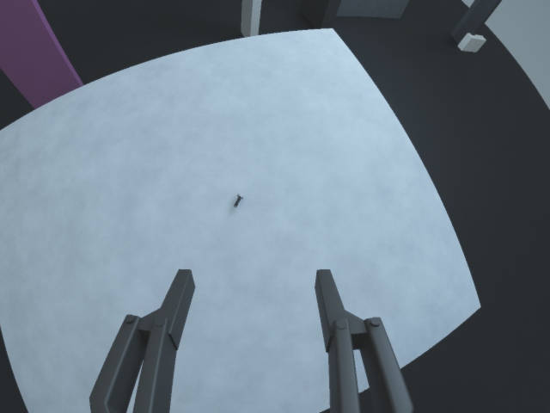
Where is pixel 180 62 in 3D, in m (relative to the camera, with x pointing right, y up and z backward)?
(-0.207, 0.317, -0.517)

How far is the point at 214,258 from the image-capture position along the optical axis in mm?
403

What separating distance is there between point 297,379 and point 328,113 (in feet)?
1.580

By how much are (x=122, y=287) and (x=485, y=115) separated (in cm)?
276.6

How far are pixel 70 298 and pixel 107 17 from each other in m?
2.579

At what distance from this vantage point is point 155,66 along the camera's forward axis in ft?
1.663

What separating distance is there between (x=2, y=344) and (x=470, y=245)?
9.829ft

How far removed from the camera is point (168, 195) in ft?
1.392

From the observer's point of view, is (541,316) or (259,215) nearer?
(259,215)

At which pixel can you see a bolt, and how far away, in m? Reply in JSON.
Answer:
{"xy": [238, 200], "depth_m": 0.428}

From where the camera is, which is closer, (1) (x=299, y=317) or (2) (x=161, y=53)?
(1) (x=299, y=317)

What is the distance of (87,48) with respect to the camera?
1.568 meters

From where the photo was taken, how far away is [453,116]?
1.742 metres

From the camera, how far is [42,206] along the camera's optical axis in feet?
1.266

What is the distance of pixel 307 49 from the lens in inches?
22.40

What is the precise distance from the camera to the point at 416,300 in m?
0.417

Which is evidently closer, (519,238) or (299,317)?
(299,317)

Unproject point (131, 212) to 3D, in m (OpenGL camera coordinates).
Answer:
(-0.237, -0.009, -0.408)
